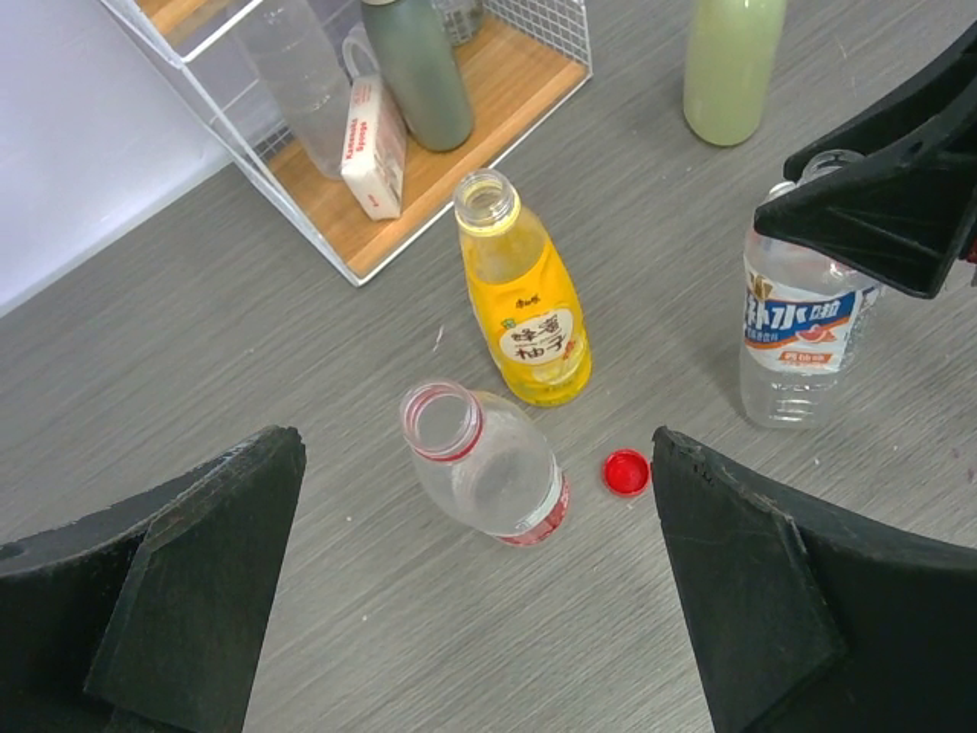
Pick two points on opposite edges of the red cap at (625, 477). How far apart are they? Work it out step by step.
Real size ≈ 3.3 cm
Edges: (625, 449), (625, 497)
Size in the image = 497 - 449 = 48 px
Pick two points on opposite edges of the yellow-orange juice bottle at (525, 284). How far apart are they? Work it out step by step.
Real size ≈ 5.6 cm
Edges: (472, 304), (567, 270)
Size in the image = sqrt((567 - 472)^2 + (304 - 270)^2) = 101 px
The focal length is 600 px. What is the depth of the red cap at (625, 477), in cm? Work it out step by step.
Depth = focal length * real size / size in the image = 600 * 3.3 / 48 = 41.2 cm
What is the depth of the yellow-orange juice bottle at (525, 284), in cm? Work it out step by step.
Depth = focal length * real size / size in the image = 600 * 5.6 / 101 = 33.3 cm
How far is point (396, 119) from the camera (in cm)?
53.9
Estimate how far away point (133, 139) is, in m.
0.595
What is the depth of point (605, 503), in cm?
41.6
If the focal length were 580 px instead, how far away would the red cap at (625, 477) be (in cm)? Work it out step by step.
Depth = focal length * real size / size in the image = 580 * 3.3 / 48 = 39.9 cm
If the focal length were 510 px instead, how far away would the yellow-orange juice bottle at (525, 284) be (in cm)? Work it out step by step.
Depth = focal length * real size / size in the image = 510 * 5.6 / 101 = 28.3 cm
